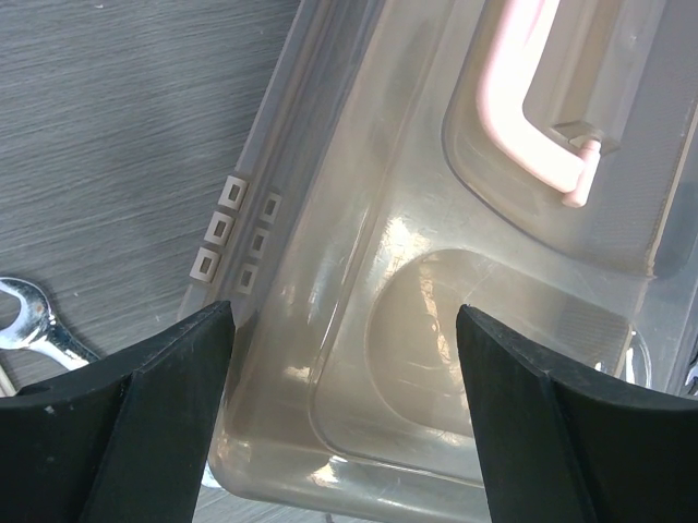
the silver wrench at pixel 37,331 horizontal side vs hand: Left.
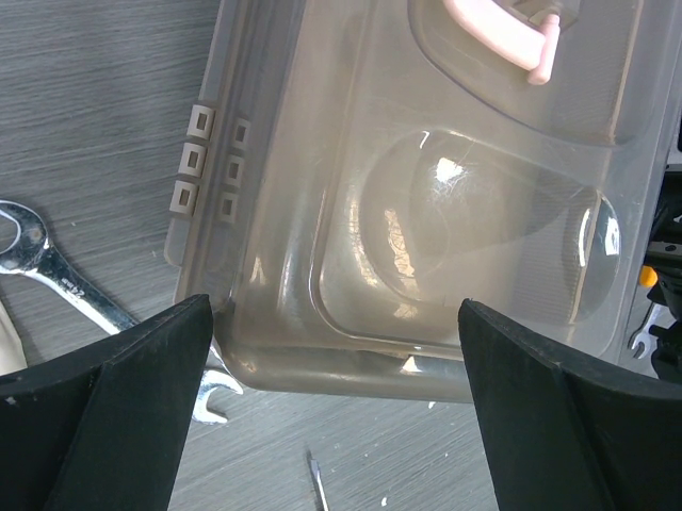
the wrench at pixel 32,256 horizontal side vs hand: Left.
